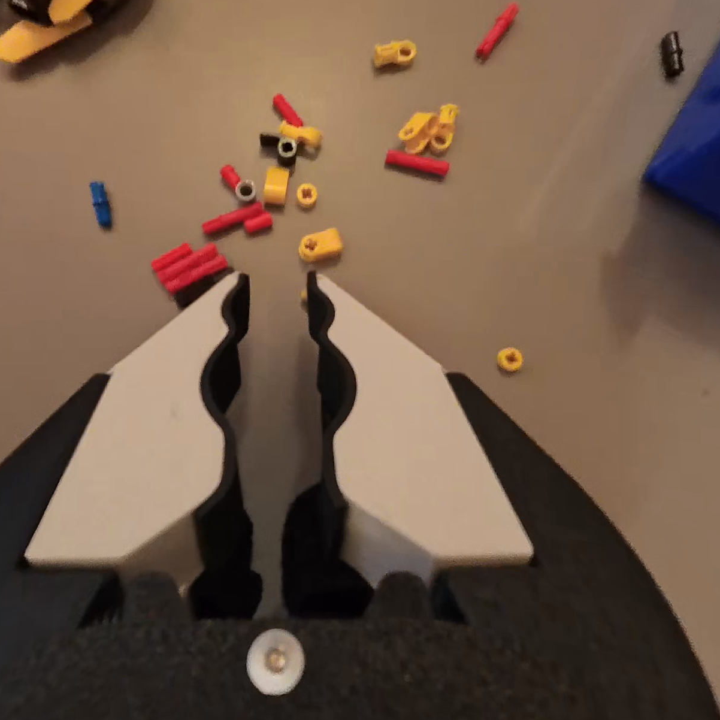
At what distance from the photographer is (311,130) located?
0.171 m

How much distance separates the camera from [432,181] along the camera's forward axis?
18.6 cm

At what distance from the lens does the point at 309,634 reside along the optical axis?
54 millimetres

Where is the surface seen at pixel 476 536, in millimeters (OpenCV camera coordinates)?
(15, 23, 71)

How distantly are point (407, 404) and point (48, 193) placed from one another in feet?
0.522

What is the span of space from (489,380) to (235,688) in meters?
0.149

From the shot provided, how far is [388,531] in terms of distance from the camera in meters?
0.069

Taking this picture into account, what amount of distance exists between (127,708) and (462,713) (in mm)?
32

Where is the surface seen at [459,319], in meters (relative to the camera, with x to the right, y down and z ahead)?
(0.034, -0.016, 0.184)

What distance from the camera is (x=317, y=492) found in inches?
6.74

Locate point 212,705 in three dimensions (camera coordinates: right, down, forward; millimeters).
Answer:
(-15, 33, 47)

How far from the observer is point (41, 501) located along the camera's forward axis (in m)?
0.065

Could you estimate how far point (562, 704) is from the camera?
0.053 meters

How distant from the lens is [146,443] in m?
0.076

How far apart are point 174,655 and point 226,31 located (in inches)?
8.14

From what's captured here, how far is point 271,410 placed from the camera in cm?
17.0
